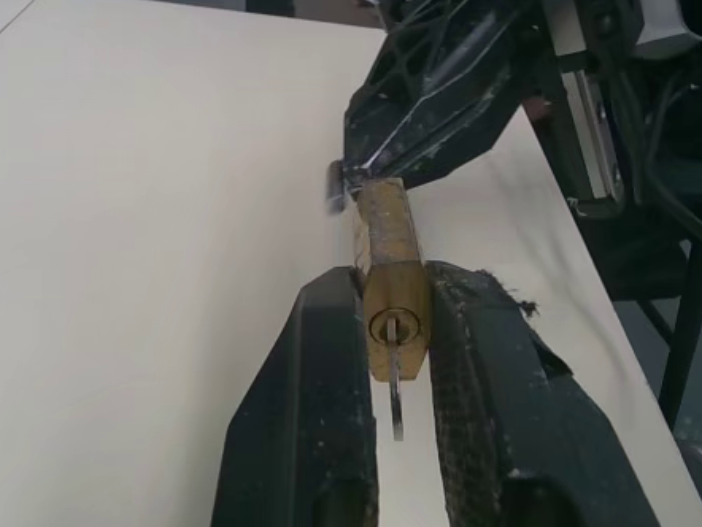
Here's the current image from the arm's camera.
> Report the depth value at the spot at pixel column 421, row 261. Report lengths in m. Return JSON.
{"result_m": 0.097}
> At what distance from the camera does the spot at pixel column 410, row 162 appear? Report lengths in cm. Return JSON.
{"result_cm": 13.0}
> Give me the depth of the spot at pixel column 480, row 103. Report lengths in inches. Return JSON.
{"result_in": 5.4}
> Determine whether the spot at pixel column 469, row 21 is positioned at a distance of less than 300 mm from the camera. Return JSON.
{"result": true}
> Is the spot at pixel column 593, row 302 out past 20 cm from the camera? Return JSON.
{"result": true}
